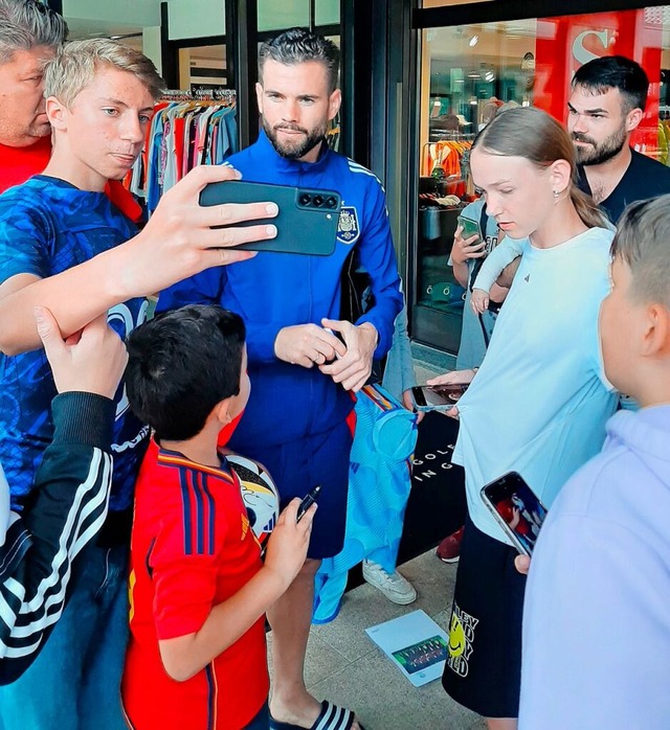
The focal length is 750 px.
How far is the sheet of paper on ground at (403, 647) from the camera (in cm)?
227.0
